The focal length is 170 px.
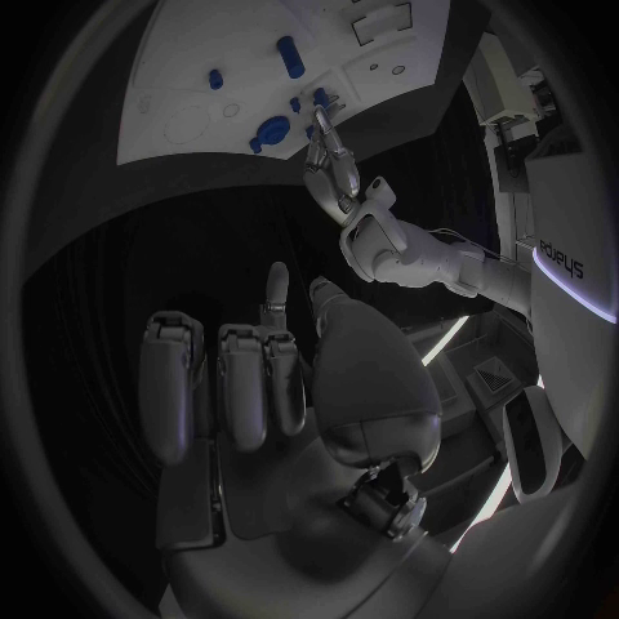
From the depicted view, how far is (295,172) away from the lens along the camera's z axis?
565mm

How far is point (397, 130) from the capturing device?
1.328 feet

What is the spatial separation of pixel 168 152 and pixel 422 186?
4.357ft

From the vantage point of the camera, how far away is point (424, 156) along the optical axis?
0.820 m

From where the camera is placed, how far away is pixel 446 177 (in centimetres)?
80.1

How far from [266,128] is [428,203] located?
119.3 centimetres

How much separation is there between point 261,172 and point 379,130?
1.226 feet

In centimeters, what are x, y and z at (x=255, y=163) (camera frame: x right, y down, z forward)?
(-12.4, -29.9, 37.7)

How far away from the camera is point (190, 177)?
0.280 m

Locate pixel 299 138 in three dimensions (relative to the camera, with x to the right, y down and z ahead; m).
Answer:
(-0.011, -0.319, 0.334)

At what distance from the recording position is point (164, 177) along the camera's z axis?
22.3 cm

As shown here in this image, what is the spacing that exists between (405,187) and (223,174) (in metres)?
1.139

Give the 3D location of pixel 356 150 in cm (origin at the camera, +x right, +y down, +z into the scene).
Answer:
(19.1, -46.4, 52.0)

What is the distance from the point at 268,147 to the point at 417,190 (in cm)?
109.5

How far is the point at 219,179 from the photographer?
0.366m

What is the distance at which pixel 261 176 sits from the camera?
47.1 centimetres

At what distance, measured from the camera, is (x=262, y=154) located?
34.4cm

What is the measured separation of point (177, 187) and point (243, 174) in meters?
0.185
